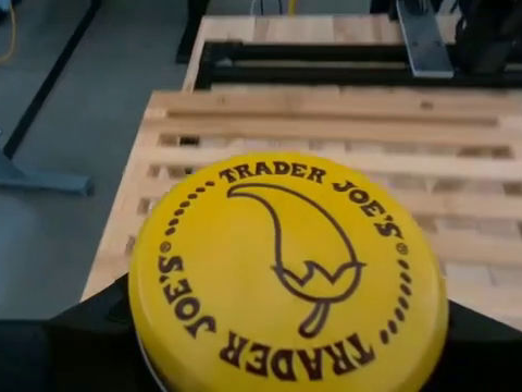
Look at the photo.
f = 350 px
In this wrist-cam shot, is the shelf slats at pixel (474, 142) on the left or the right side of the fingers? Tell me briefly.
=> Looks like right.
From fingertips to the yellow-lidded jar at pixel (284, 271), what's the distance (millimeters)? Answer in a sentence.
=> That's about 47mm.
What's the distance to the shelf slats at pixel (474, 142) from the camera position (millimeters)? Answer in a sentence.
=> That's 223mm.
